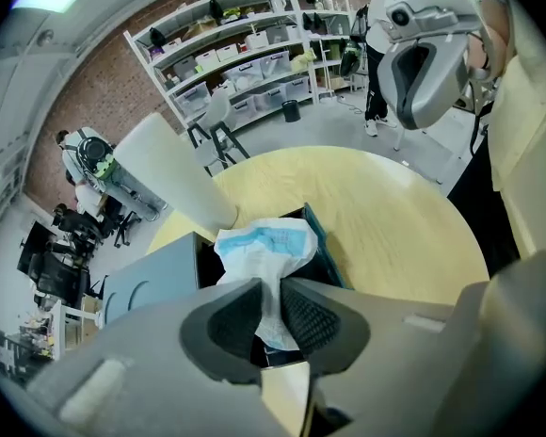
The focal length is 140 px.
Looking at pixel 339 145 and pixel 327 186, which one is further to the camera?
pixel 339 145

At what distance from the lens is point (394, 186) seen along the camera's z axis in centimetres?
17.4

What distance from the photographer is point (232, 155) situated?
5.587ft

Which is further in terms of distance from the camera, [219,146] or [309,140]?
[309,140]

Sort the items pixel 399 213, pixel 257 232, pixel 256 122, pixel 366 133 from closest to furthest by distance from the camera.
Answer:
1. pixel 257 232
2. pixel 399 213
3. pixel 366 133
4. pixel 256 122

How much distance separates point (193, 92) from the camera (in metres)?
1.158

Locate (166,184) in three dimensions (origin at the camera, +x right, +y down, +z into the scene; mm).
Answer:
(-104, -33, 116)

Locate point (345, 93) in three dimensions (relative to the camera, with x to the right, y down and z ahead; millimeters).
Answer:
(1347, -2224, 1874)

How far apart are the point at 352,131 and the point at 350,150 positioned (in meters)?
1.634

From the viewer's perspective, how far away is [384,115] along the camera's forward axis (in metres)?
1.165

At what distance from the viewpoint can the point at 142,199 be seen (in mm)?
1346

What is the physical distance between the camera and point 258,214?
0.217 metres

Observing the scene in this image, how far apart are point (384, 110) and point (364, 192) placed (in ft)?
6.093

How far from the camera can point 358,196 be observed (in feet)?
0.609

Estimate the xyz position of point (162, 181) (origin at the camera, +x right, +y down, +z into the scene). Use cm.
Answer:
(-10.6, -3.5, 11.2)

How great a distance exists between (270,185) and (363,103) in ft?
8.592

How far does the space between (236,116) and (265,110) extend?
425 millimetres

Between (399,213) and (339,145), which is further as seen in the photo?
(339,145)

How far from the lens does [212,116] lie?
972 mm

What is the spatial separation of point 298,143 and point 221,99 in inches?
37.71

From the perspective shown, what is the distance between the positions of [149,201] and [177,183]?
6.324ft

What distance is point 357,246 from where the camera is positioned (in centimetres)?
15.8

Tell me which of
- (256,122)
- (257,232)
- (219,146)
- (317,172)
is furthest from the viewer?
(256,122)
